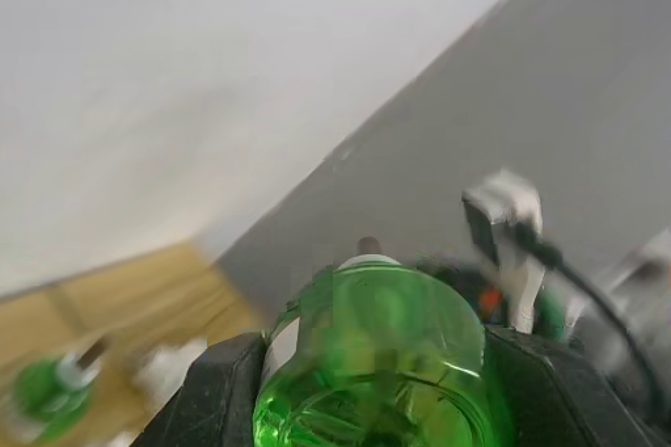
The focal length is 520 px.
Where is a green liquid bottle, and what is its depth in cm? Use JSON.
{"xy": [383, 418], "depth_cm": 8.3}
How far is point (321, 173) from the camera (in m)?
0.74
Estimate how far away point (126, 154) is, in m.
0.30
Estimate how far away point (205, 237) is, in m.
0.64
